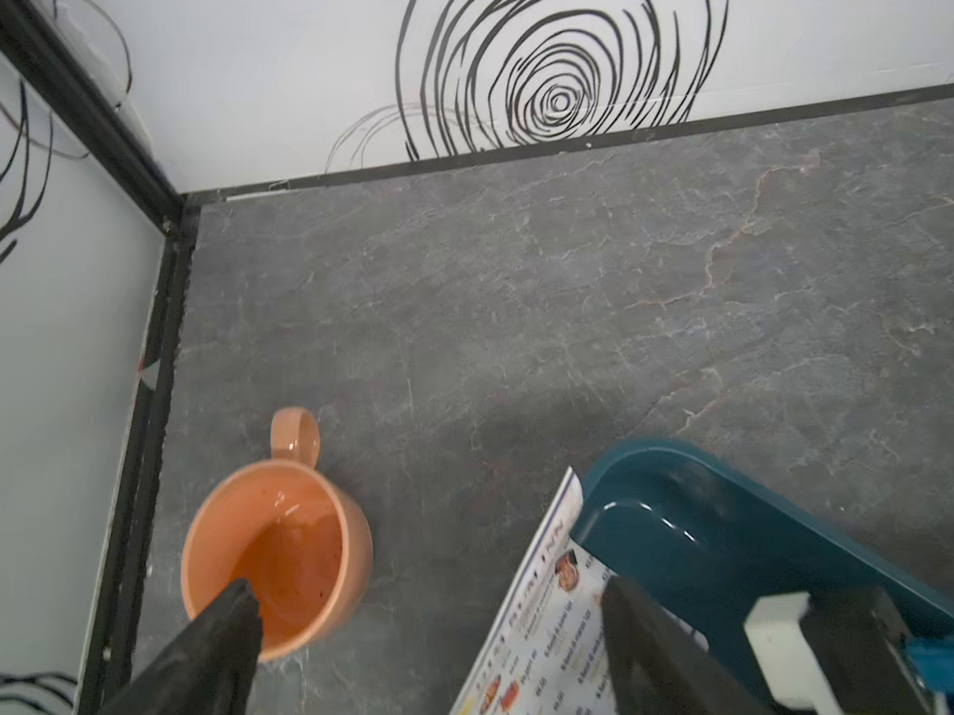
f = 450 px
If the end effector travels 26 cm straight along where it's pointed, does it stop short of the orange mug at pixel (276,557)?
no
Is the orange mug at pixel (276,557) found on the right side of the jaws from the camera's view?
no
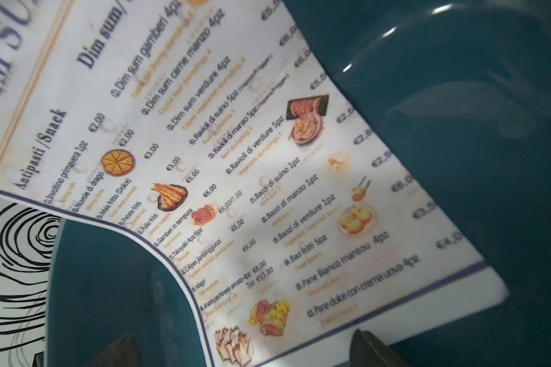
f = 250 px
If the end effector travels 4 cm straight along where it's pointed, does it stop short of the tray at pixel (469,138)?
no
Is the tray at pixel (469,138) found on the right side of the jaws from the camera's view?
yes
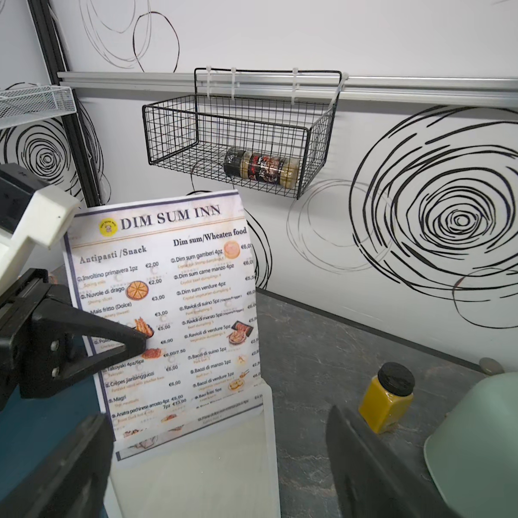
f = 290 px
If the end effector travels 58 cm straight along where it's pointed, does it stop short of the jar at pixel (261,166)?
no
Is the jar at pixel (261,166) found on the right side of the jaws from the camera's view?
yes
